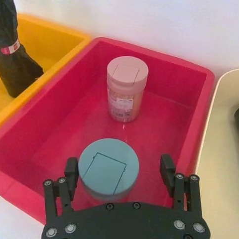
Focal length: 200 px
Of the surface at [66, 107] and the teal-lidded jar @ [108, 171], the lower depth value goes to the teal-lidded jar @ [108, 171].
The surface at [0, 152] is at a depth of 19 cm.
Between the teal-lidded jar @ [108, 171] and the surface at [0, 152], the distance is 12 cm.
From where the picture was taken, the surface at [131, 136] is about 27 cm away.
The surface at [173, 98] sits 31 cm from the camera.
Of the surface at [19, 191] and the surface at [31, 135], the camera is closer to the surface at [19, 191].
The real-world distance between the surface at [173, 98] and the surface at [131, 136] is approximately 10 cm.
